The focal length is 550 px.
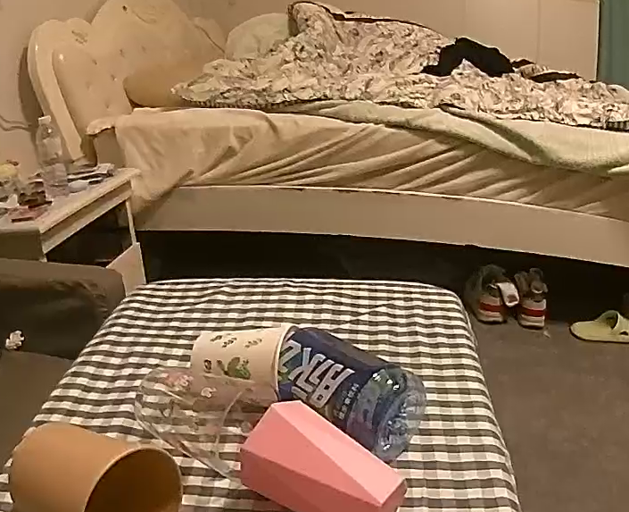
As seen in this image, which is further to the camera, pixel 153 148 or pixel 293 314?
pixel 153 148

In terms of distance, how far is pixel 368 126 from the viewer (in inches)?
57.97

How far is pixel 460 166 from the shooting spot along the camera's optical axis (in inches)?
56.87

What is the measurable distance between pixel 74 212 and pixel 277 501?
1.118 m

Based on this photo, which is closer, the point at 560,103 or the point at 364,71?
the point at 560,103

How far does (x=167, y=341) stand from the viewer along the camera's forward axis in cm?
54.1

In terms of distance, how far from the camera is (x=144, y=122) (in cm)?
160.0

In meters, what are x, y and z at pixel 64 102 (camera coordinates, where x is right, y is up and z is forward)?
(-0.749, 0.513, 1.546)

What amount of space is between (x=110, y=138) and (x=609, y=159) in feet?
4.688

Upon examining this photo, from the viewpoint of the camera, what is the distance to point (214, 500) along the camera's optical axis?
0.346 meters

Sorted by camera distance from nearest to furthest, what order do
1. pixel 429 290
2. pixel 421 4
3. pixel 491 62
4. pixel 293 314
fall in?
pixel 293 314 < pixel 429 290 < pixel 491 62 < pixel 421 4

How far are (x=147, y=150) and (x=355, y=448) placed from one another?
144.4 cm

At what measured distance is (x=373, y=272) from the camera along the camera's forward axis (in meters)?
1.806

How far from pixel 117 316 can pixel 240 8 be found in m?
2.648

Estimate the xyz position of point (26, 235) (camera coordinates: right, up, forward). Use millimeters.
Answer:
(-629, 73, 1105)

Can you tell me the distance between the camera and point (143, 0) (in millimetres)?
2074

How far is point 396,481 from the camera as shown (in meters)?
0.304

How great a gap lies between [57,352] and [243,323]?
0.535 metres

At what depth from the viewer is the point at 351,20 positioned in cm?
206.5

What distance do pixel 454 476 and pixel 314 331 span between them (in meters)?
0.153

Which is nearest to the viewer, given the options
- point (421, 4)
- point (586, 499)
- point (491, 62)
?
point (586, 499)

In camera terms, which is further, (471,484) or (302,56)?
(302,56)

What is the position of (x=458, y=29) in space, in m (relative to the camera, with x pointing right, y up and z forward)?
(0.741, 1.216, 2.648)
